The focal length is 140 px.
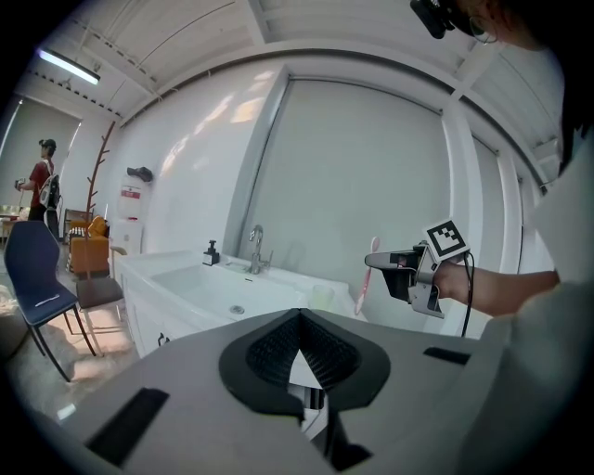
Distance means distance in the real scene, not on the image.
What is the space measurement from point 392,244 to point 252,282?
88.4 centimetres

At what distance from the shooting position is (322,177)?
35.23 inches

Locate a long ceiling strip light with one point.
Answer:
[70, 66]

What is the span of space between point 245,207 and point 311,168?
0.536 meters

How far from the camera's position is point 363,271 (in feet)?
2.780

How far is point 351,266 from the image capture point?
0.859 meters

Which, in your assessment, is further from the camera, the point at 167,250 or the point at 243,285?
the point at 167,250

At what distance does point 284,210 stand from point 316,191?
24.4 centimetres

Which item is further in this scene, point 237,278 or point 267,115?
point 267,115

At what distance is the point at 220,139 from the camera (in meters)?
0.834

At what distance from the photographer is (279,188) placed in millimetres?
931

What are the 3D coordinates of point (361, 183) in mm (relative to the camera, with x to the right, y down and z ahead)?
(431, -367, 861)

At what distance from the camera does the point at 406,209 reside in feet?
2.677

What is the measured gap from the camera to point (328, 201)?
2.909ft

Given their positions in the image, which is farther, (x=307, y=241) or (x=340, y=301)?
(x=307, y=241)

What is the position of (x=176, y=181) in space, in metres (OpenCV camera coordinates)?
(-0.984, -0.460, 0.889)

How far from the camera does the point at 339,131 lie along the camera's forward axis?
88.6 cm

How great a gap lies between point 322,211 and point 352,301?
566mm
